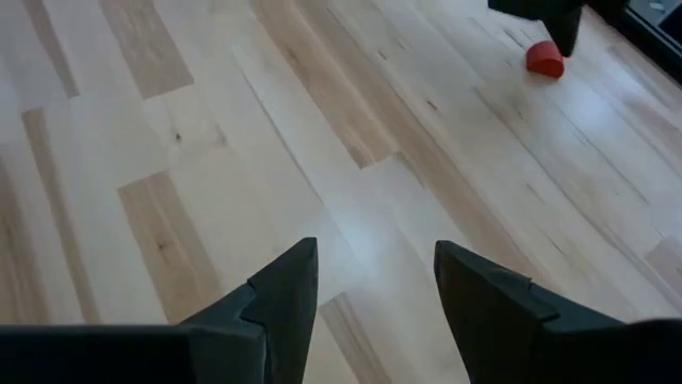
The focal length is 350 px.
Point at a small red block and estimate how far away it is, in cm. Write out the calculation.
Position in the image: (544, 57)
Opposite edges: (545, 41), (545, 75)
Size in pixels = 75 - 41 = 34 px
True size ≈ 3.6 cm
Depth = focal length * true size / size in pixels = 350 * 3.6 / 34 = 37.1 cm
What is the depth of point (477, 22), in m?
0.401
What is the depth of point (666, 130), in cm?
36.9
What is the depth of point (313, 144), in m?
0.301
